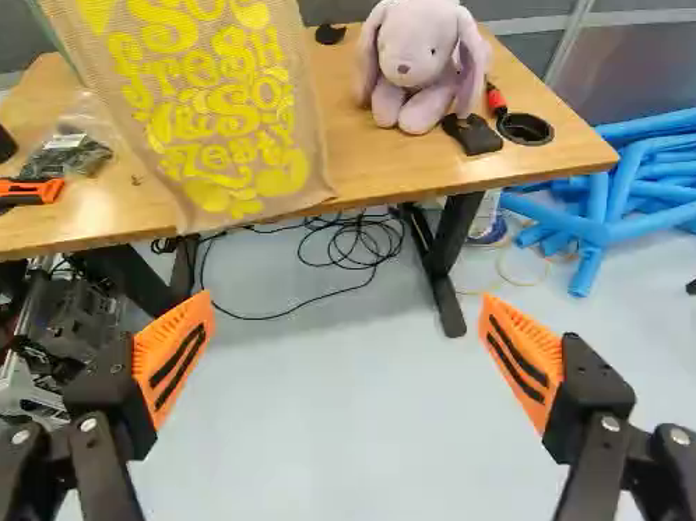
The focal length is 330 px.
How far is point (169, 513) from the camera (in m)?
0.789
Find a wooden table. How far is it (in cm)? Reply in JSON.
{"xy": [445, 173], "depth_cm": 49.7}
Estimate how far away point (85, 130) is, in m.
0.568
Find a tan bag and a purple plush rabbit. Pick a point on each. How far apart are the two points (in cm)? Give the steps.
Tan bag: at (186, 52), depth ≈ 29.9 cm
Purple plush rabbit: at (424, 64), depth ≈ 47.0 cm
Gap across the image ≈ 26.6 cm
Depth gap = 47.0 - 29.9 = 17.1 cm
Total distance = √(gap across the image² + depth gap²) = √(26.6² + 17.1²) = 31.6 cm
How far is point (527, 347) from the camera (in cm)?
13.5
